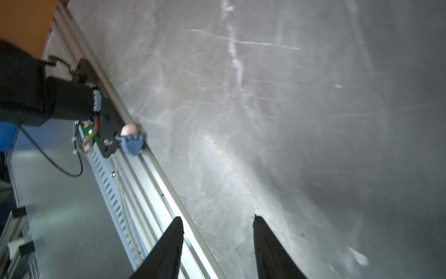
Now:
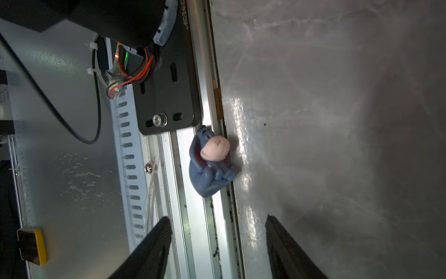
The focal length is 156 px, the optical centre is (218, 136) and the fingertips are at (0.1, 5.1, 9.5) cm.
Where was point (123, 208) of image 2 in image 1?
[108, 210]
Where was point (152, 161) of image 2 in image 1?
[114, 169]
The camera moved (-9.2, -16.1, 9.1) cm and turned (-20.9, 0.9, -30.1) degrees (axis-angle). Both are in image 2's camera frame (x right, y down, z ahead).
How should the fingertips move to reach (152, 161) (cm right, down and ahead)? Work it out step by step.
Match in image 1: (114, 169)
Lens distortion: small
Without the rotation = (114, 169) rotated by (20.9, -0.9, 30.1) degrees = (117, 53)
Shift in y = 53 - 161 = -108 px
Pixels from centre = 53 - 136 = -83 px
Depth = (focal length * move down - pixels from centre * move ahead) / shift = (156 * (-16.1) - (-83) * 9.1) / (-108) = (-2511.6 - (-755.3)) / (-108) = -1756.3 / (-108) = 16.3 cm
Right of the camera = (x - centre x) * depth / focal length = (152 - 218) * 16.3 / 156 = -6.9 cm
Down from the camera = (y - centre y) * depth / focal length = (161 - 136) * 16.3 / 156 = 2.6 cm
Offset = (right, down, depth) - fingertips = (-6.9, 2.6, 16.3) - (0.1, 5.1, 9.5) = (-7.0, -2.5, 6.8) cm
Would closing now pinch that exact spot? no
